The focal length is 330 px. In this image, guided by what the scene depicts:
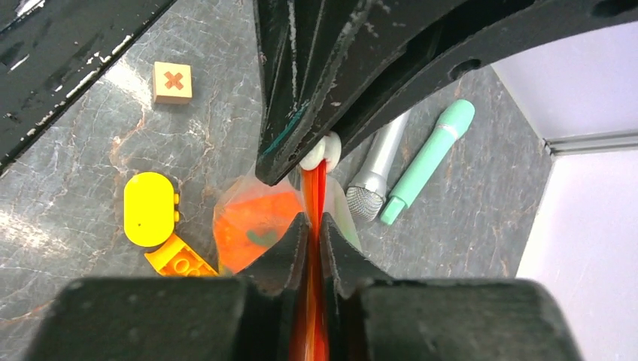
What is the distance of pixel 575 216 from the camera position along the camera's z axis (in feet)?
2.101

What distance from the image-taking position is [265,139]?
0.418 ft

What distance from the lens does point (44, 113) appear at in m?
0.264

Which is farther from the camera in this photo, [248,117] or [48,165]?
[248,117]

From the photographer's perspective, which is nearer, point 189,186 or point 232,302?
point 232,302

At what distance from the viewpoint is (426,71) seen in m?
0.091

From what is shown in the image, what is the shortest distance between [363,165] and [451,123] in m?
0.163

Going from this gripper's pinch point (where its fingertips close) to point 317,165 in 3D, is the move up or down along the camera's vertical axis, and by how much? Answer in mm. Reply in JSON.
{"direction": "up", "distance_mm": 23}

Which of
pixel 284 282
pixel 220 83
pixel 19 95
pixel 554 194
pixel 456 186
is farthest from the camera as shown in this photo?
pixel 554 194

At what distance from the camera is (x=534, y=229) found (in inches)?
26.00

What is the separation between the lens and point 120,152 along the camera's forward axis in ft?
0.958

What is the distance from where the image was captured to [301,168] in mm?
127

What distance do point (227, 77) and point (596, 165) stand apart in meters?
0.755

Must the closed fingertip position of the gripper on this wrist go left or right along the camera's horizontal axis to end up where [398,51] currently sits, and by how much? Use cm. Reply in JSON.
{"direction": "right", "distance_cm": 2.2}

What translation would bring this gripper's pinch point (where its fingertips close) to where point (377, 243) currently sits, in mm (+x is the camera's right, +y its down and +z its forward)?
(83, 67, 294)

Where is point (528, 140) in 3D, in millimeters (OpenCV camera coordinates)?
(428, -84, 655)

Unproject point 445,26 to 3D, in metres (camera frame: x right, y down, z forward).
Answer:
(0.033, -0.040, 0.084)

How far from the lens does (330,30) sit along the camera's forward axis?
9.0 centimetres

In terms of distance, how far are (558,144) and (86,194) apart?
34.72 inches

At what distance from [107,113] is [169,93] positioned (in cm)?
5.9

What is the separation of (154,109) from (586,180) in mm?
802

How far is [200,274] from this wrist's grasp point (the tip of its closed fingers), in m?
0.201

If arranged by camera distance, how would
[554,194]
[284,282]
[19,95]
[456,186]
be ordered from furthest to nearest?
[554,194], [456,186], [19,95], [284,282]

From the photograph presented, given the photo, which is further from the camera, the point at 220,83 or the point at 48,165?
the point at 220,83

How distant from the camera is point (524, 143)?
2.125 feet

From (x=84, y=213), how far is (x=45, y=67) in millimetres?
124

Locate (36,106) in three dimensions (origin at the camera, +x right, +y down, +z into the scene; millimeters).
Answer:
(-228, -61, 262)
